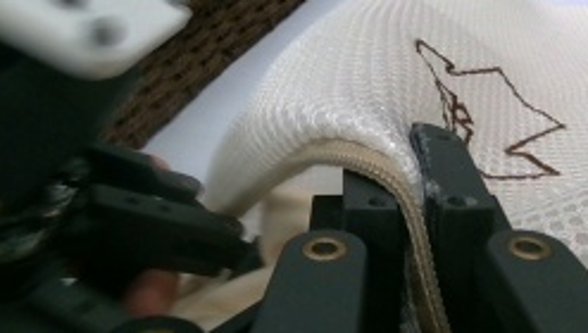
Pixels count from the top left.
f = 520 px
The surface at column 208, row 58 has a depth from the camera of 38.4 centimeters.
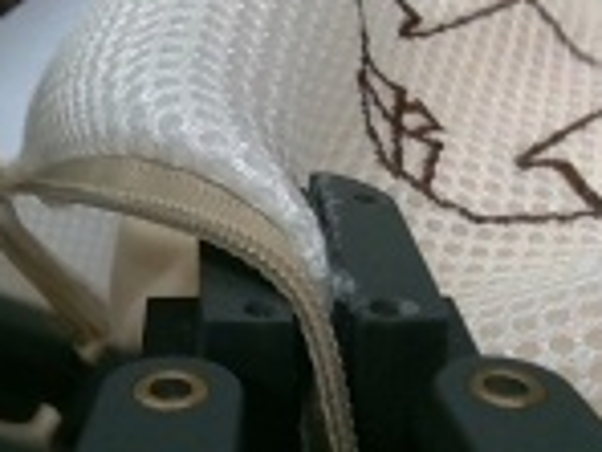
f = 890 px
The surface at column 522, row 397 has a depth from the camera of 9.1 centimeters.
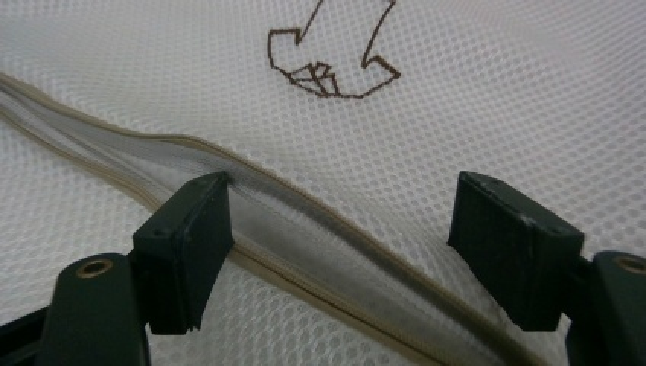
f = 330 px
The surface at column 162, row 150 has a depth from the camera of 10.2 centimeters.
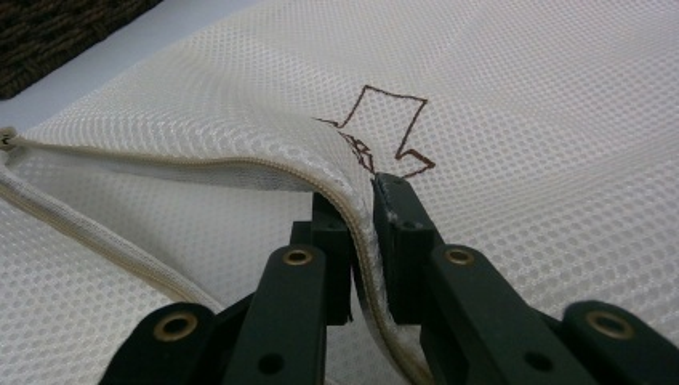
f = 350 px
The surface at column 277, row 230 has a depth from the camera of 12.7 centimeters.
